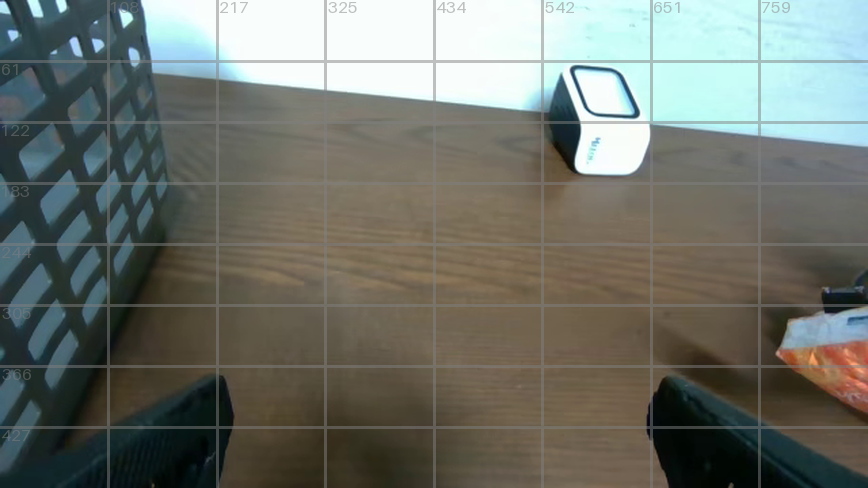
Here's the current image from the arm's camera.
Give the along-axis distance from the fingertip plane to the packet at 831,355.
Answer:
13.0 cm
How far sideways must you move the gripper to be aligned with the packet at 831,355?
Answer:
23.1 cm to the right
